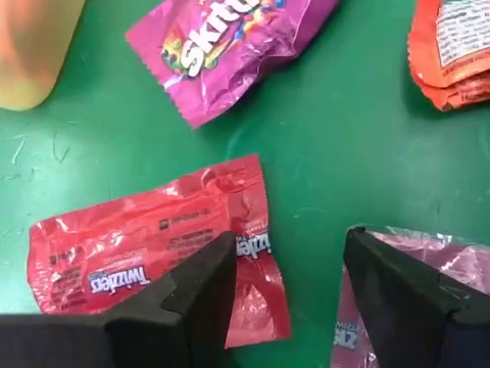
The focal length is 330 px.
**To help someone find the magenta packet seen at column 209, row 44, should I tell them to look left of the red packet seen at column 107, row 246 in the image?
[A] no
[B] yes**
A

**Turn the image upside down: which of the red packet seen at column 107, row 246 or the magenta packet seen at column 209, row 44 would now appear lower?
[A] the magenta packet
[B] the red packet**
A

**If I drag the red packet seen at column 107, row 246 straight toward the magenta packet seen at column 209, row 44, which way does it move in the image, right or left?
[A] right
[B] left**
A

